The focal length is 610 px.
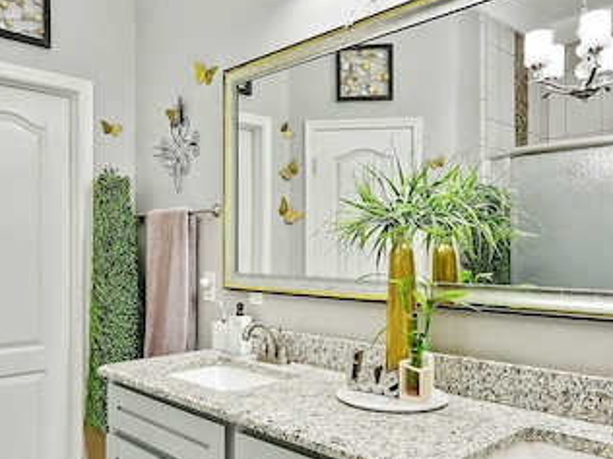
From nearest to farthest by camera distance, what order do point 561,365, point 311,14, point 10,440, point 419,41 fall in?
point 561,365 → point 419,41 → point 311,14 → point 10,440

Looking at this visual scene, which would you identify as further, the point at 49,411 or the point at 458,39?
the point at 49,411

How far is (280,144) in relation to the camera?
91.0 inches

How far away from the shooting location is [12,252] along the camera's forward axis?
2.66m

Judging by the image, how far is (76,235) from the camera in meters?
2.86

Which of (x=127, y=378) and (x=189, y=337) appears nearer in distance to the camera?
(x=127, y=378)

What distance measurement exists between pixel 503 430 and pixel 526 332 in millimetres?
327

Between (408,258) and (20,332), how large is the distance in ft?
6.20

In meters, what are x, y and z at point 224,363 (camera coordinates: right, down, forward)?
(-0.31, 0.50, 2.25)

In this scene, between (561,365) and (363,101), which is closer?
(561,365)

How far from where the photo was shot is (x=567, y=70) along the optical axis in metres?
1.57

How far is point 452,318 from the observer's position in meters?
1.79

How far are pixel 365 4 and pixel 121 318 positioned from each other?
173 cm

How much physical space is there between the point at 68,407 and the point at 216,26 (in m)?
1.88

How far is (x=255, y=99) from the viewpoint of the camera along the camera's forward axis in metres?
2.43

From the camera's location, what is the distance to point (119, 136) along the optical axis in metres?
3.04

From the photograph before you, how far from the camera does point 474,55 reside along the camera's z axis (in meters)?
1.75

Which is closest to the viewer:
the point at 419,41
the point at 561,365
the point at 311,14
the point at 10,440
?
the point at 561,365

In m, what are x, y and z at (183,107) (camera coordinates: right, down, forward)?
(-0.57, -0.56, 2.80)

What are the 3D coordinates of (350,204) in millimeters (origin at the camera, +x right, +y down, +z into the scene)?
(137, -81, 2032)

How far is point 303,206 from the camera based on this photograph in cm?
221

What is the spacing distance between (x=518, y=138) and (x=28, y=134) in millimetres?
2143

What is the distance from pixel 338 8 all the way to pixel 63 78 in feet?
4.66
